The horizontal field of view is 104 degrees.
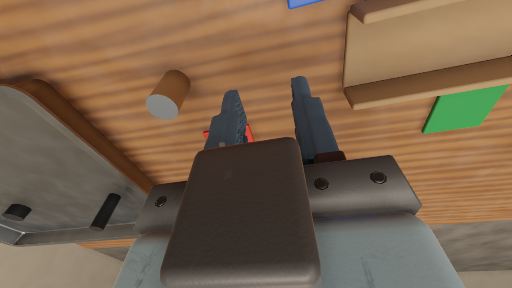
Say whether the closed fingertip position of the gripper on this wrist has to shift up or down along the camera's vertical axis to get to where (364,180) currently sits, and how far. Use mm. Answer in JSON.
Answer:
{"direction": "down", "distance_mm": 46}

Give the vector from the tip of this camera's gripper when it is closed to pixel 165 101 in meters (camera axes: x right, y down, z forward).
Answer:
(-0.111, -0.014, 0.072)

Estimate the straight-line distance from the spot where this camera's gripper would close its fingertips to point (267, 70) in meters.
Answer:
0.12

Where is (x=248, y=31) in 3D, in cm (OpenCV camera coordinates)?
(-0.9, -12.8, 22.8)

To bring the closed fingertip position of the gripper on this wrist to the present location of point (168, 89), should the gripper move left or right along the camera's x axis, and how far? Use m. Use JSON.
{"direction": "left", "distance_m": 0.109}

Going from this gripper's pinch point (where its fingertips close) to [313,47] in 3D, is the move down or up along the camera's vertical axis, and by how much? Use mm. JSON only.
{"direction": "up", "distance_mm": 81}

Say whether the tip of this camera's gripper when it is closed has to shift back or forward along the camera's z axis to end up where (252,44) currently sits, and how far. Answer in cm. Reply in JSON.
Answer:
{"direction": "forward", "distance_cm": 8.3}

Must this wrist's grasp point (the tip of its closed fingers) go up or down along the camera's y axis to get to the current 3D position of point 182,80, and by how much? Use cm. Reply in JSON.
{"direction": "up", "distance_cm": 4.7}

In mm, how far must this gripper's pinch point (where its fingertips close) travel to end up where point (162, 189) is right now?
101

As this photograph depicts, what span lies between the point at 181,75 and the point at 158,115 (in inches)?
2.41

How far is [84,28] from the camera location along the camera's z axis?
228mm

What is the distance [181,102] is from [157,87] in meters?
0.03

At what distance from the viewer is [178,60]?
9.95 inches

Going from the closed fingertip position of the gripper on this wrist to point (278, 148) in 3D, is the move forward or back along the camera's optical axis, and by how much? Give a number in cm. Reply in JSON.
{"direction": "back", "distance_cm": 10.1}

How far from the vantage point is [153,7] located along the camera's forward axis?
0.21 meters

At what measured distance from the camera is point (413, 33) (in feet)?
0.72

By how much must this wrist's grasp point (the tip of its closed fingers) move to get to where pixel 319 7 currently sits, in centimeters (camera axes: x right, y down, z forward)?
(5.8, -10.9, 5.6)

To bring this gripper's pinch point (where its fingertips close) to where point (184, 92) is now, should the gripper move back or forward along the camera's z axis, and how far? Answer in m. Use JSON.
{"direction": "forward", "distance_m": 0.099}

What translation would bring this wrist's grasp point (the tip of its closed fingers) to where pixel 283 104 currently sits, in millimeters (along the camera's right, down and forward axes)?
(32, -24, 143)

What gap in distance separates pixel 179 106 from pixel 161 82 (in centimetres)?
3.6
